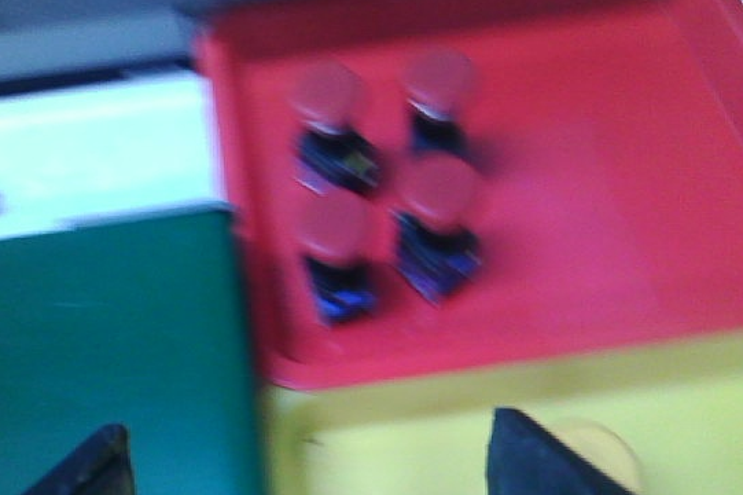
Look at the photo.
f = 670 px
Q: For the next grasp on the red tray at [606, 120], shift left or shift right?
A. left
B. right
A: B. right
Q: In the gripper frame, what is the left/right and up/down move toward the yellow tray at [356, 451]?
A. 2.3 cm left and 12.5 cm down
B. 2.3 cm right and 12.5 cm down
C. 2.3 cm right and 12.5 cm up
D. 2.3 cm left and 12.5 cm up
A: B. 2.3 cm right and 12.5 cm down
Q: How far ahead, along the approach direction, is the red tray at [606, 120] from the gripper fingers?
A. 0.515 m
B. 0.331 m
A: B. 0.331 m
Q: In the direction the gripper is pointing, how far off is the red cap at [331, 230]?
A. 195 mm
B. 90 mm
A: A. 195 mm
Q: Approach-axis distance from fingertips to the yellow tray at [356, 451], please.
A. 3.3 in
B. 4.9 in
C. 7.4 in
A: C. 7.4 in
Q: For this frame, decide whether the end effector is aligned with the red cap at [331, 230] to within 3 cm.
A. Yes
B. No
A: A. Yes
